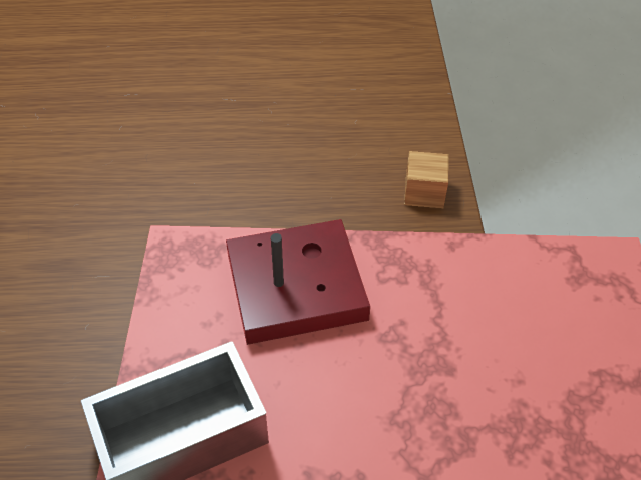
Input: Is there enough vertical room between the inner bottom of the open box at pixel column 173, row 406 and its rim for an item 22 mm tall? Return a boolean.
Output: True
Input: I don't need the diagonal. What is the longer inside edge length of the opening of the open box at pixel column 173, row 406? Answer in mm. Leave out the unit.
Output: 96
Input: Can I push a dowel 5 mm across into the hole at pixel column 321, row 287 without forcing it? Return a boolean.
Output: True
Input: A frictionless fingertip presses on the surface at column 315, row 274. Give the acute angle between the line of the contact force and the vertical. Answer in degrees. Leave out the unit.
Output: 0
